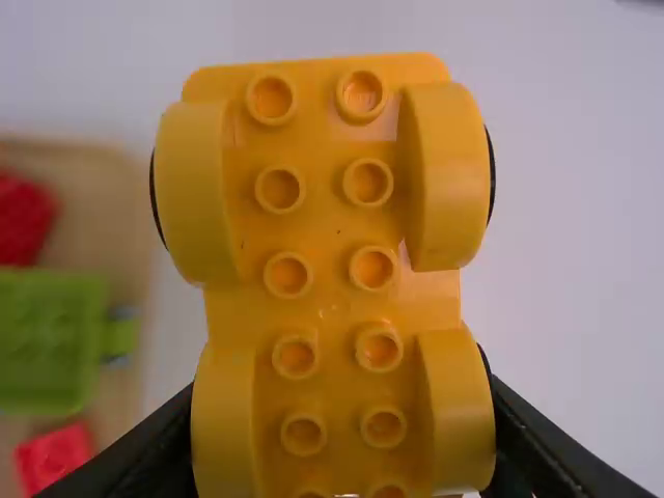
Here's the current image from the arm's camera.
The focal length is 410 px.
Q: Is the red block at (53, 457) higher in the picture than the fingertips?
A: No
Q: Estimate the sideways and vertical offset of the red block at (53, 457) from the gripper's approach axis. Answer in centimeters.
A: Left 15.0 cm, then down 11.5 cm
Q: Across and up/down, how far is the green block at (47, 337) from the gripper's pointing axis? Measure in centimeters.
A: Left 14.3 cm, then down 5.0 cm
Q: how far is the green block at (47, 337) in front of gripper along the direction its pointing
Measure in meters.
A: About 0.087 m
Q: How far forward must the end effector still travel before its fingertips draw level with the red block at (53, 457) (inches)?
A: About 2.8 in
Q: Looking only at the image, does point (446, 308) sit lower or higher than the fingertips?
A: Higher
